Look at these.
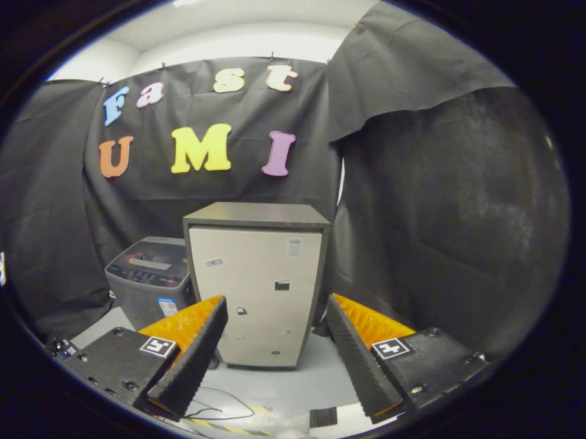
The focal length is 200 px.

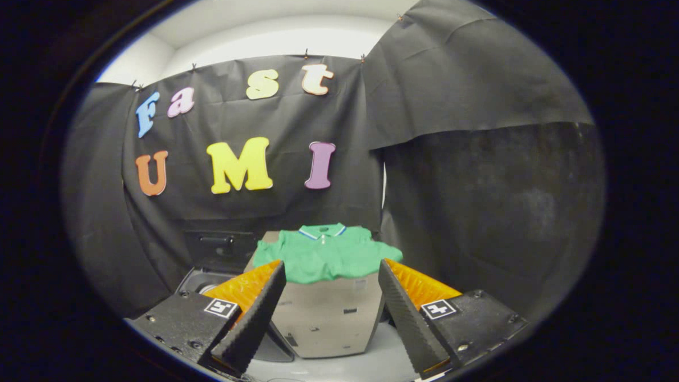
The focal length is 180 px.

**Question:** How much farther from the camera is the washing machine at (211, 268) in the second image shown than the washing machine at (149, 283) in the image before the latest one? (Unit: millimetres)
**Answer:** 145

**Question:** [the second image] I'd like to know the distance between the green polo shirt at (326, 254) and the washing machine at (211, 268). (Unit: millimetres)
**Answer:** 623

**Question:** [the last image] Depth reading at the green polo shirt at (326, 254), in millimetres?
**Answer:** 478

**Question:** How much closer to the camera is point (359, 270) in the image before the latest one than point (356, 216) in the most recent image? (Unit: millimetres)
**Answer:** 139

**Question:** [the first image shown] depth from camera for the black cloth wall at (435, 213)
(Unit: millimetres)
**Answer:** 456

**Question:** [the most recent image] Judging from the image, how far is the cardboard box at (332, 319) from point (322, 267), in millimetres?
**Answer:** 281

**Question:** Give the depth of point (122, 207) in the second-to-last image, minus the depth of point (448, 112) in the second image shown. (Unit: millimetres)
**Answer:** 507

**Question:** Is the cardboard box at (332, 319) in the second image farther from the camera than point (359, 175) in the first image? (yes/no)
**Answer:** no

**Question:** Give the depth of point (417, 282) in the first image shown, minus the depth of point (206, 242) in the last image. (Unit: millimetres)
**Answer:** -109

